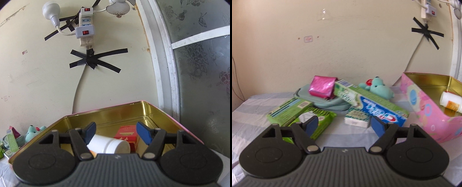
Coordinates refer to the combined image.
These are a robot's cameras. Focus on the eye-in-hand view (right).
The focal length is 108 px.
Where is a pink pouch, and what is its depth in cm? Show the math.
Position in the image: (323, 87)
Endpoints: (321, 98), (324, 76)
Size in pixels = sqrt((324 - 321)^2 + (98 - 76)^2) = 22 px
True size: about 7.3 cm
Depth = focal length * true size / size in pixels = 108 * 7.3 / 22 = 35.8 cm
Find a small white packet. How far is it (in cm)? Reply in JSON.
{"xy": [356, 118], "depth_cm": 23.5}
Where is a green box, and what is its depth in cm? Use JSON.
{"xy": [289, 111], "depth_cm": 26.2}
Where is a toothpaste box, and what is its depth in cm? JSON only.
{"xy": [374, 107], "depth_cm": 23.5}
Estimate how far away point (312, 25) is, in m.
0.332
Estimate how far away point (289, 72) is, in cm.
41.8
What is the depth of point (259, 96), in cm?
43.2
